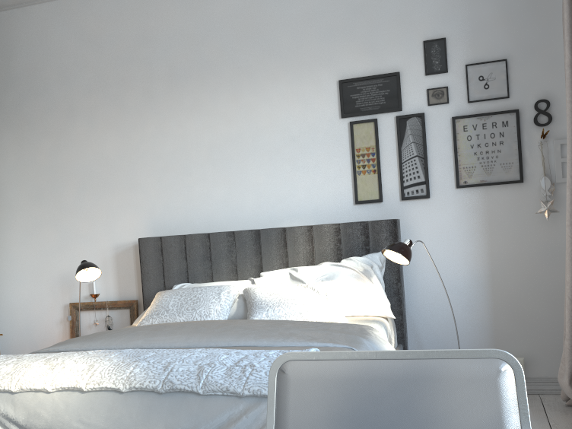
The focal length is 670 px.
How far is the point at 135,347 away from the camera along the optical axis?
2.95 metres

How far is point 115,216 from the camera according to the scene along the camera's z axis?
15.1 ft

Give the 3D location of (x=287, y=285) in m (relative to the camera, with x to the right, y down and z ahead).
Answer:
(0.01, 0.39, 3.67)

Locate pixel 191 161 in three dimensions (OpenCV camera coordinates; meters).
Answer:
(-0.63, -0.35, 4.45)

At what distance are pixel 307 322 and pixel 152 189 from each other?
6.07 ft

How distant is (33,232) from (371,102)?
255cm

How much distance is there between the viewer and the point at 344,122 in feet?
13.7

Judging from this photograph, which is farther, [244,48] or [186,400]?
[244,48]

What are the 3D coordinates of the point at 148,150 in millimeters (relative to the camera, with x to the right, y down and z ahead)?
(-925, -427, 4535)

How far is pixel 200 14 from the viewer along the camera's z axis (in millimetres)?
4440

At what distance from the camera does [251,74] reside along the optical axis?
4343 millimetres

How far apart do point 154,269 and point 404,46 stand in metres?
2.08

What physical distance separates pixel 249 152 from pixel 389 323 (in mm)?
1442

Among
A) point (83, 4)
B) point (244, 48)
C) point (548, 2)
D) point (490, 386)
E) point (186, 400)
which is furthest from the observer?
point (83, 4)

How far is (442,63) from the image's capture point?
402cm

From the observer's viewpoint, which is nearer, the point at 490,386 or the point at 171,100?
the point at 490,386

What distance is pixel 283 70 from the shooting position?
14.1ft

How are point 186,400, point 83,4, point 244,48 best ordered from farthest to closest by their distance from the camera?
1. point 83,4
2. point 244,48
3. point 186,400

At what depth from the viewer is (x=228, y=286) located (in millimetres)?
3688

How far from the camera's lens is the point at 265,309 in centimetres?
341

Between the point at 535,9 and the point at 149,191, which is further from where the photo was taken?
the point at 149,191

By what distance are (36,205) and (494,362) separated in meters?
4.27

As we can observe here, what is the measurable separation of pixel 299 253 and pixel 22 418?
2.15 m
